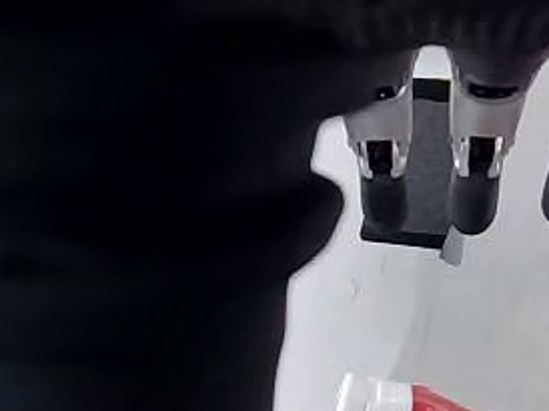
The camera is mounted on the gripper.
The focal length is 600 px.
Depth to the surface at column 15, row 261, please. In centimetres, please. Digits only.
Answer:
5.3
what depth is the surface at column 533, row 305 at
In centimetres, please. Digits only.
Answer:
32.3
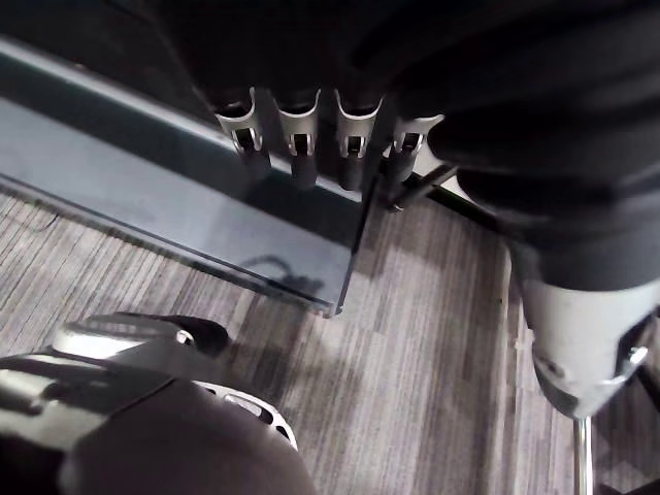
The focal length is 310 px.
Depth to the surface at column 582, row 290, please. In centimetres, please. Digits only.
Answer:
8.2
what depth is the surface at column 231, row 116 at
In centimetres, please. Digits only.
Answer:
11.3
